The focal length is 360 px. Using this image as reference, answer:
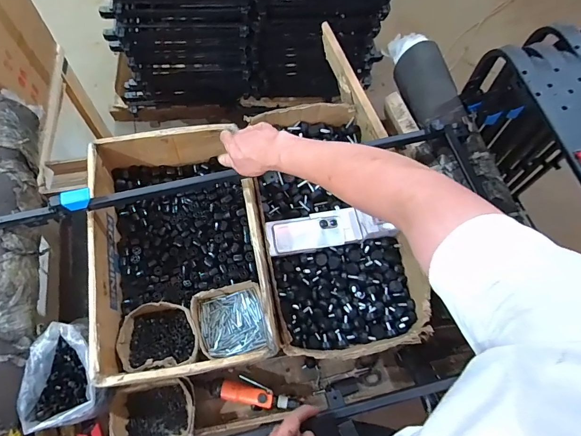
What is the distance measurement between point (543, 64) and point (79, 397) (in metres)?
1.099

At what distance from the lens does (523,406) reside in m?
0.245

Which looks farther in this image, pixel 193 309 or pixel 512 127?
pixel 512 127

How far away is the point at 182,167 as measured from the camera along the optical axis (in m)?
0.934

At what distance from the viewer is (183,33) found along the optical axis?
163.5 cm

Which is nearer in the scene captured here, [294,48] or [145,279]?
[145,279]

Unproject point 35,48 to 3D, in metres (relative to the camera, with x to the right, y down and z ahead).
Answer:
(-0.730, -0.485, 0.977)

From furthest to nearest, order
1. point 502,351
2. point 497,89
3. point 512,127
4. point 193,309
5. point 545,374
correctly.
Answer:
point 512,127, point 497,89, point 193,309, point 502,351, point 545,374

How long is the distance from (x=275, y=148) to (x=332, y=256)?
37.8 centimetres

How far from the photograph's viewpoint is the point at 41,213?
0.682 metres

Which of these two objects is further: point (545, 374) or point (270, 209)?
point (270, 209)

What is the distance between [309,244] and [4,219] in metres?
0.642

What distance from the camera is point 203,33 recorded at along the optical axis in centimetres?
162.5

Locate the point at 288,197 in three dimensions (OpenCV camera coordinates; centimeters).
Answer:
(-0.9, -5.3, 93.8)

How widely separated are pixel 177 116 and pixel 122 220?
1.074 meters

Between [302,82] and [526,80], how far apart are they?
138.4 centimetres

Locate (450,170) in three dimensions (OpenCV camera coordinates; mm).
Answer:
(350, -106, 853)

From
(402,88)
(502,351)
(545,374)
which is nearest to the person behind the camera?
(545,374)

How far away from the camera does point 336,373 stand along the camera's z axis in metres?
0.873

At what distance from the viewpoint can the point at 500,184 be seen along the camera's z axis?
2.702 feet

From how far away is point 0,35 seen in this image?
82.2cm

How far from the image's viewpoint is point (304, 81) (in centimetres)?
195.2

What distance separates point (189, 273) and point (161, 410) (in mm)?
307
